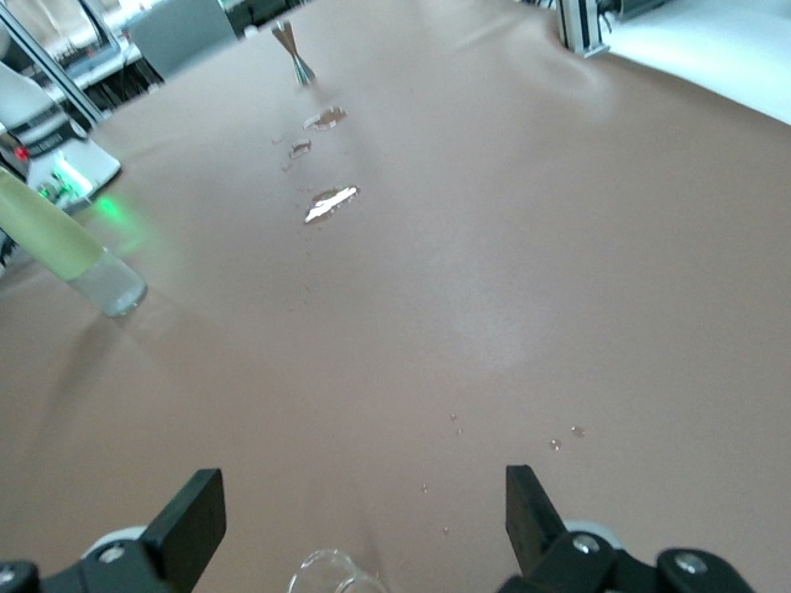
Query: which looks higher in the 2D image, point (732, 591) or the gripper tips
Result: the gripper tips
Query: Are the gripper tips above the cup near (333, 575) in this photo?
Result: yes
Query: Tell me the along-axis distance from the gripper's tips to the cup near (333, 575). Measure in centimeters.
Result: 16.0 cm
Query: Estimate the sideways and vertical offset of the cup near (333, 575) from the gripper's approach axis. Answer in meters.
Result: 0.035 m to the left and 0.158 m down
